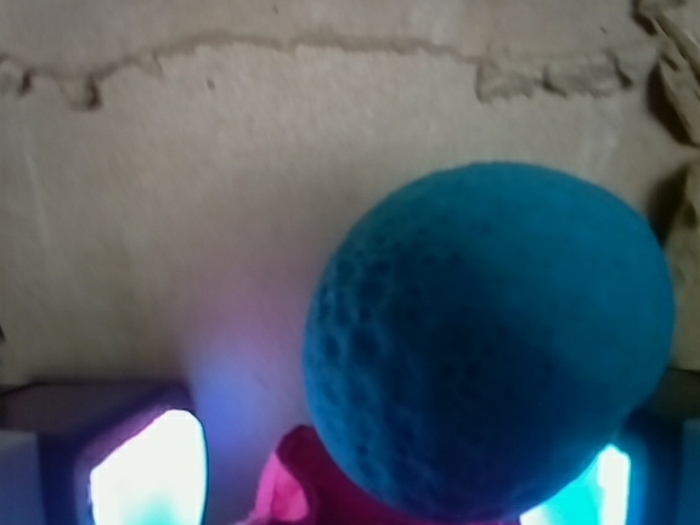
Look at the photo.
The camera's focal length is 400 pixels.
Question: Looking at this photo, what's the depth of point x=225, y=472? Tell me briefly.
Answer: Depth: 6.2 cm.

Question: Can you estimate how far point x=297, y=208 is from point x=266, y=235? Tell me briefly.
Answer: It comes to 0.6 cm.

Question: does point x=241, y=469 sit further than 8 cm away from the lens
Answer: no

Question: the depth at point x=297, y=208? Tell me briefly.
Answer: About 5.6 cm.

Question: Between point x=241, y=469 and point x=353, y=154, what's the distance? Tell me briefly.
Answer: I get 5.2 cm.

